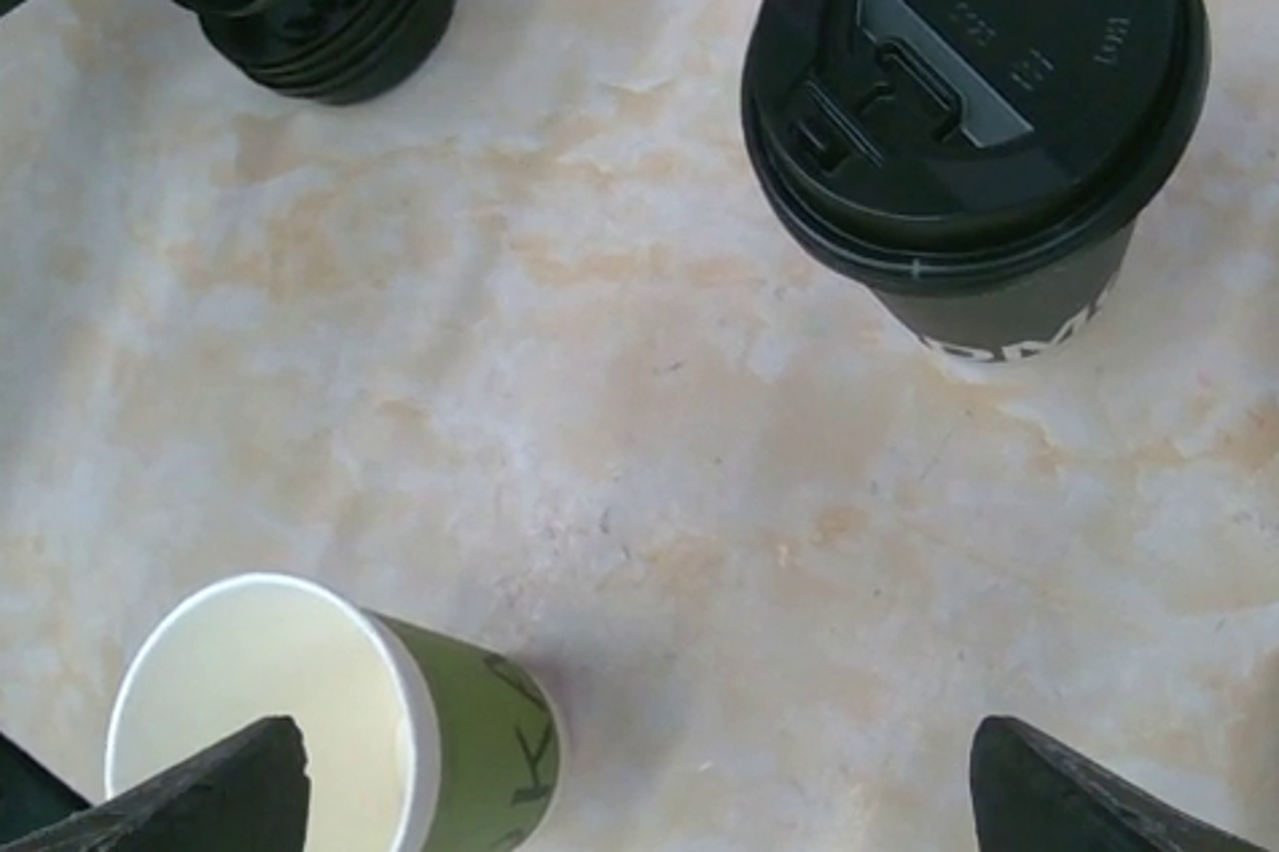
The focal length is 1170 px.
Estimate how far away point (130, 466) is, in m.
0.434
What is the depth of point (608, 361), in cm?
37.0
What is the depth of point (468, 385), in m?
0.387
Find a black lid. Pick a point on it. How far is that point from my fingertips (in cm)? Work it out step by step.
Where the fingertips would meet: at (639, 741), depth: about 14.9 cm
Black lid: at (974, 60), depth: about 22.0 cm
Forward = object depth - fingertip depth = 22.0 - 14.9 = 7.1 cm
Right of the fingertips: about 6.2 cm
Down from the fingertips: about -11.9 cm
Total distance = sqrt(forward^2 + right^2 + down^2) = sqrt(7.1^2 + 6.2^2 + (-11.9)^2) = 15.2 cm
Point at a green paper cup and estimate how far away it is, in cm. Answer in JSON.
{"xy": [420, 713], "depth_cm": 25.7}
